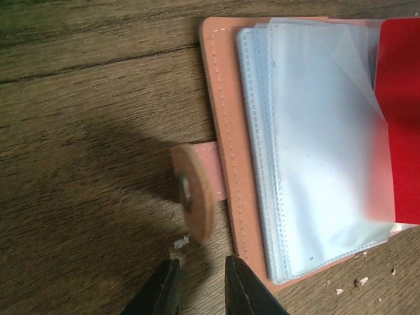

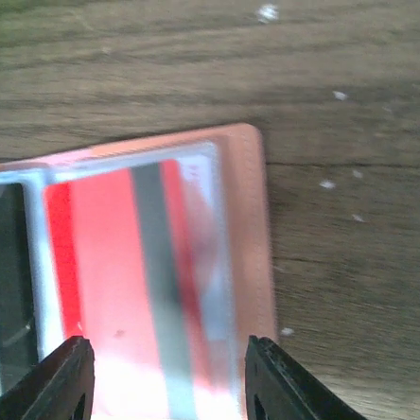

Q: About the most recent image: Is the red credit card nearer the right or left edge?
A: left
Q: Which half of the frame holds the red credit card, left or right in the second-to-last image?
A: right
